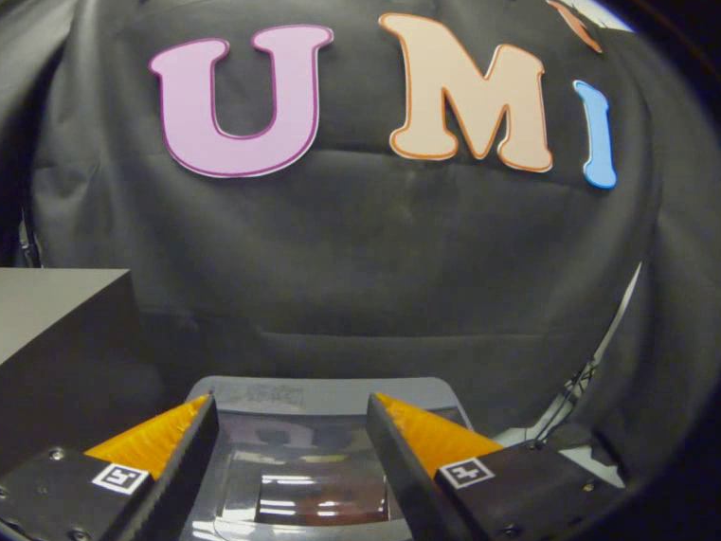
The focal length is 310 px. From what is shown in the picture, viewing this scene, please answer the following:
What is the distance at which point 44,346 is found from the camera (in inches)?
1.98

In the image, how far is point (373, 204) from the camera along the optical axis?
205mm

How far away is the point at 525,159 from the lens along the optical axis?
0.650 feet

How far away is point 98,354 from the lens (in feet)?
0.258

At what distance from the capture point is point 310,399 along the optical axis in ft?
0.510

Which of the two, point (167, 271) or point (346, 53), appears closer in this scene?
point (346, 53)

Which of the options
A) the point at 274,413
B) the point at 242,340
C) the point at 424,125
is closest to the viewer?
the point at 274,413

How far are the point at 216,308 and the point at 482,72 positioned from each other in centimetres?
29.9

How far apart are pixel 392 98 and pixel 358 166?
0.060 metres

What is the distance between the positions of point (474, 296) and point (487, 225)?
0.067 metres

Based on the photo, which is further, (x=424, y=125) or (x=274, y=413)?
(x=424, y=125)

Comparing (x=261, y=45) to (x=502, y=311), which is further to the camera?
(x=502, y=311)

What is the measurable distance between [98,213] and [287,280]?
6.84 inches

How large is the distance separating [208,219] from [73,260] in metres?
0.148

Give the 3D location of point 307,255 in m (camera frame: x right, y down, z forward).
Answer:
(-0.037, -0.013, 0.219)

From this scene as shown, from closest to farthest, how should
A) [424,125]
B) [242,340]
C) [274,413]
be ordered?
[274,413] < [424,125] < [242,340]

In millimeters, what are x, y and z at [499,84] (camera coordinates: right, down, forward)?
(111, -152, 169)

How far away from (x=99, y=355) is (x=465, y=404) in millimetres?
341

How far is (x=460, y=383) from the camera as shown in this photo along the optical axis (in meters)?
0.287

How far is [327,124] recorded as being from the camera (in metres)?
0.178

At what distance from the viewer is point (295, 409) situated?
0.145 metres

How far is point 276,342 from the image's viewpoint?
248 mm

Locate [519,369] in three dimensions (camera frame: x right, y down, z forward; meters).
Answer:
(0.182, 0.120, 0.296)
